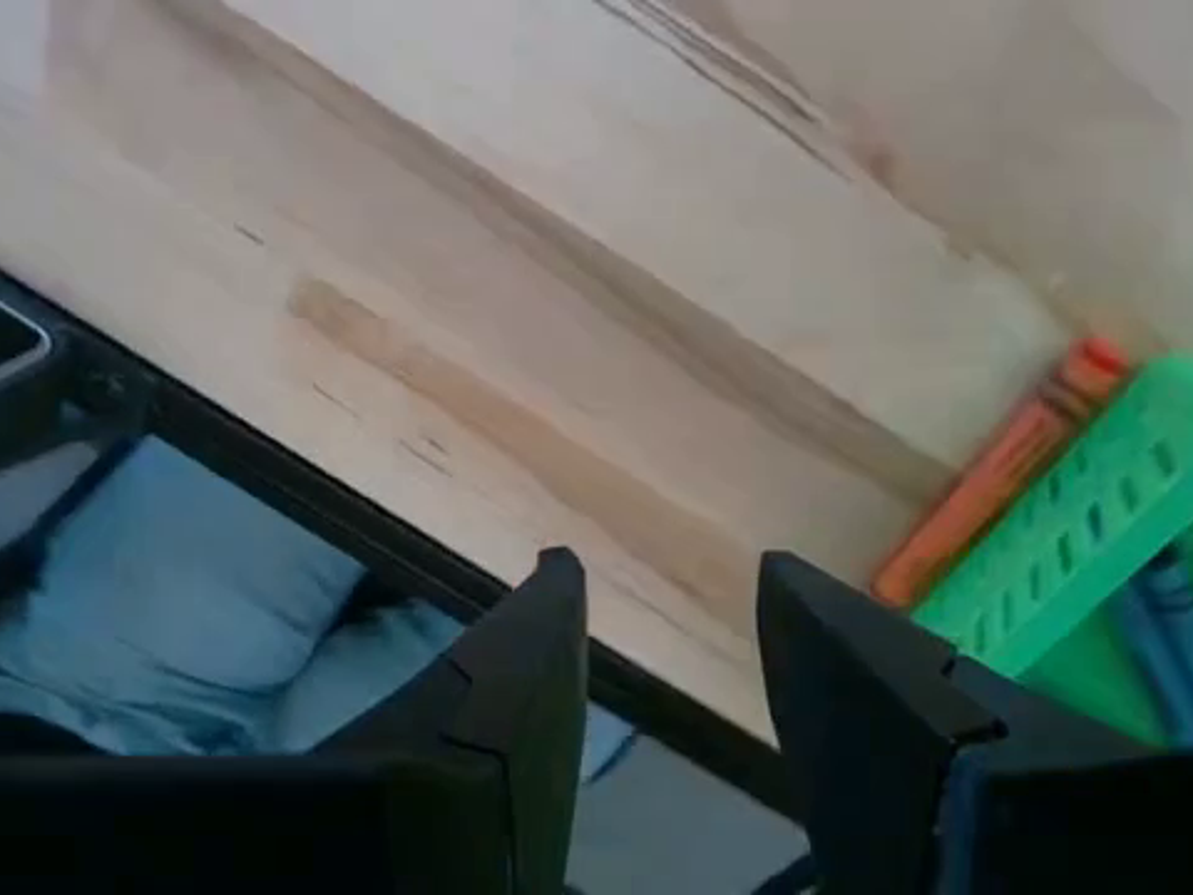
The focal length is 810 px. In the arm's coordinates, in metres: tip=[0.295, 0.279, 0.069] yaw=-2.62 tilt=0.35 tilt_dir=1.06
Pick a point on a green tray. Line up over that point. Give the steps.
Green tray: pixel (1139, 533)
Spot straight below the gripper: (762, 365)
Offset right in the picture ≈ 0.061 m
Offset up in the picture ≈ 0.003 m
Picture right, in the arm's axes = (cos(yaw), sin(yaw)) = (cos(-2.62), sin(-2.62)) = (-0.867, -0.498)
Picture up, in the arm's axes = (-sin(yaw), cos(yaw)) = (0.498, -0.867)
Move = offset right · picture right + offset up · picture up = 0.061 · (-0.867, -0.498) + 0.003 · (0.498, -0.867) = (-0.051, -0.033) m
New position = tip + move = (0.295, 0.279) + (-0.051, -0.033) = (0.244, 0.246) m
Length of the move = √((-0.051)² + (-0.033)²) = 0.061 m
Lined up before moving (within 0.02 m)? 0.061 ≥ 0.02, so no
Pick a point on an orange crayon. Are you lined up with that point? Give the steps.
Orange crayon: pixel (1007, 473)
Spot straight below the gripper: (762, 365)
Offset right in the picture ≈ 0.052 m
Offset up in the picture ≈ -0.016 m
Picture right, in the arm's axes = (cos(yaw), sin(yaw)) = (cos(-2.62), sin(-2.62)) = (-0.867, -0.498)
Picture up, in the arm's axes = (-sin(yaw), cos(yaw)) = (0.498, -0.867)
Move = offset right · picture right + offset up · picture up = 0.052 · (-0.867, -0.498) + (-0.016) · (0.498, -0.867) = (-0.053, -0.012) m
New position = tip + move = (0.295, 0.279) + (-0.053, -0.012) = (0.242, 0.267) m
Length of the move = √((-0.053)² + (-0.012)²) = 0.054 m
Lined up (within 0.02 m)? 0.054 ≥ 0.02, so no
